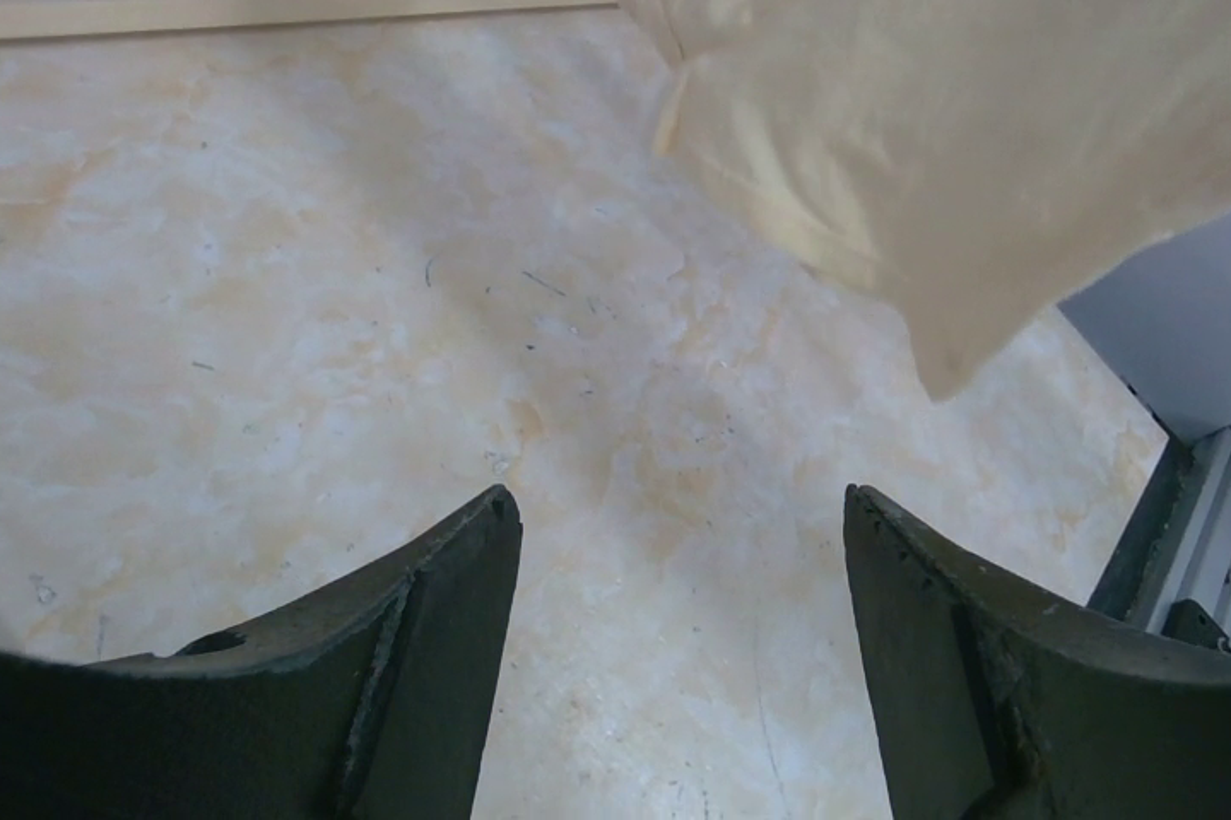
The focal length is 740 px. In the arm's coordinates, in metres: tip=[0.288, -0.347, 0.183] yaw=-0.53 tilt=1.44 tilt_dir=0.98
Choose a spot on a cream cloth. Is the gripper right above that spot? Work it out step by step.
Cream cloth: pixel (963, 146)
Spot straight below the gripper: (500, 675)
Offset right in the image ≈ 0.097 m
Offset up in the image ≈ 0.143 m
Image right, in the arm's axes = (cos(yaw), sin(yaw)) = (cos(-0.53), sin(-0.53)) = (0.863, -0.506)
Image up, in the arm's axes = (-sin(yaw), cos(yaw)) = (0.506, 0.863)
Move = offset right × image right + offset up × image up = 0.097 × (0.863, -0.506) + 0.143 × (0.506, 0.863) = (0.156, 0.074) m
Target = tip + move = (0.288, -0.347) + (0.156, 0.074) = (0.444, -0.273) m
Length of the move = √(0.156² + 0.074²) = 0.173 m
Lined up (within 0.02 m)? 0.173 ≥ 0.02, so no
